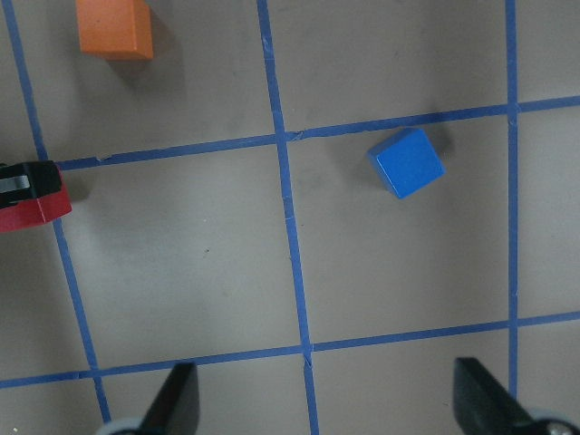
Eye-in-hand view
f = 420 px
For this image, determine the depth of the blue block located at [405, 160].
about 38.8 centimetres

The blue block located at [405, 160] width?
about 5.3 centimetres

